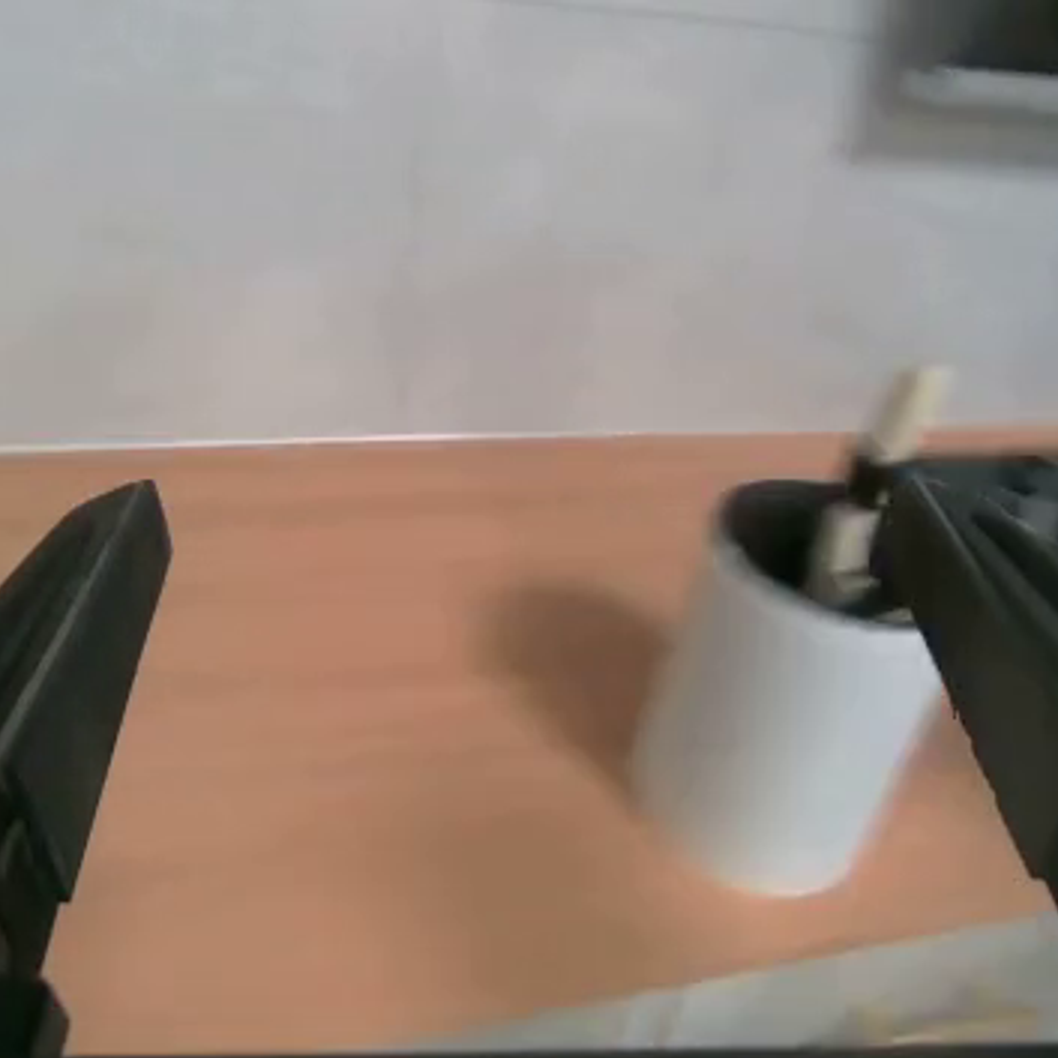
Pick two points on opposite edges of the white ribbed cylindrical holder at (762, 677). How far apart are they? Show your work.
Physical span ≈ 13.6 cm
Endpoints: (675, 646), (917, 734)
Span in the image = √((917 − 675)² + (734 − 646)²) = 258 px
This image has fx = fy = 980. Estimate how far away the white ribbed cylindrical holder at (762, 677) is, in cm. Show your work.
Distance = focal length × physical span ÷ span in the image = 980 × 13.6 ÷ 258 = 51.7 cm
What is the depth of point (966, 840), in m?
0.619
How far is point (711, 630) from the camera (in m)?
0.533
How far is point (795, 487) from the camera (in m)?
0.555
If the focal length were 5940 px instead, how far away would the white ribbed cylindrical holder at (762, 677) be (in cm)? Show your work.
Distance = focal length × physical span ÷ span in the image = 5940 × 13.6 ÷ 258 = 313.1 cm
